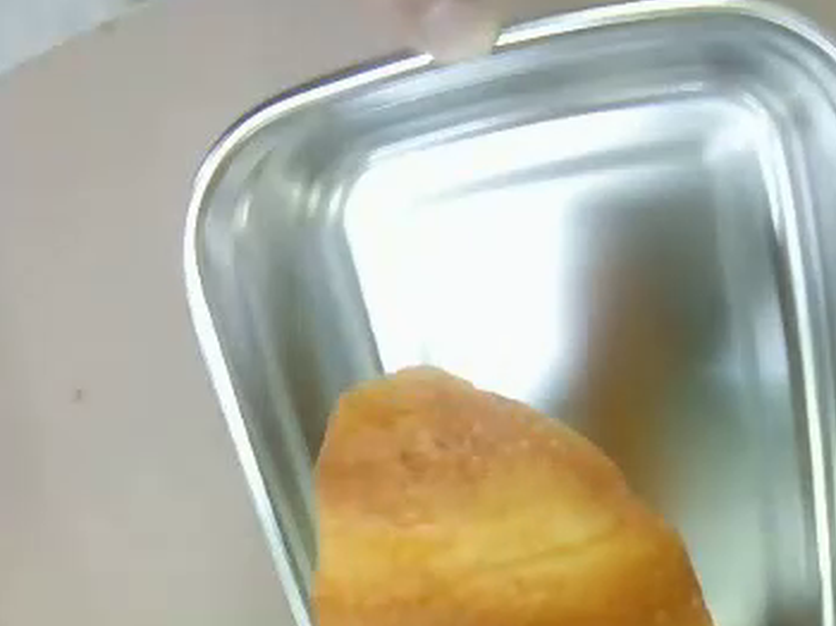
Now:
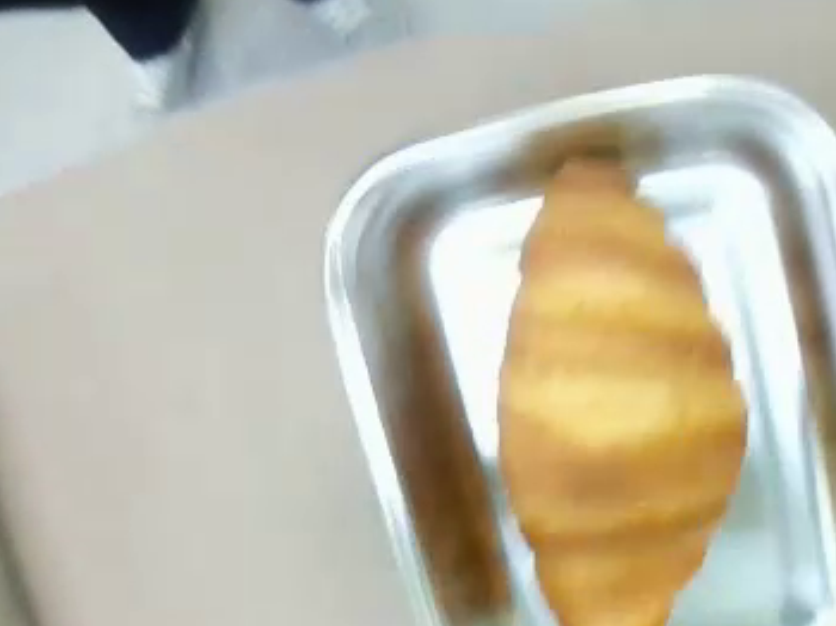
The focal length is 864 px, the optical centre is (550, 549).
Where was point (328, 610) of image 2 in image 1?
[248, 617]
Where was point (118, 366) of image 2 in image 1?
out of view
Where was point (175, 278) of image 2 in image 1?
[50, 243]
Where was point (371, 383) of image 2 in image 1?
[249, 404]
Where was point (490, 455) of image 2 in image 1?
hidden
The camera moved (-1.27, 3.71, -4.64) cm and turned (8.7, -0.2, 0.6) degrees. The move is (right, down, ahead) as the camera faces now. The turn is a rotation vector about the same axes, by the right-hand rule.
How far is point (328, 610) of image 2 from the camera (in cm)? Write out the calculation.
Match in image 1: (248, 617)
Lens distortion: too large to triangulate
Estimated depth ≈ 28.4 cm
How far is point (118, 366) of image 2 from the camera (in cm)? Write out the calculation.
Match in image 1: out of view, so can't triangulate
Estimated depth ≈ 26.1 cm
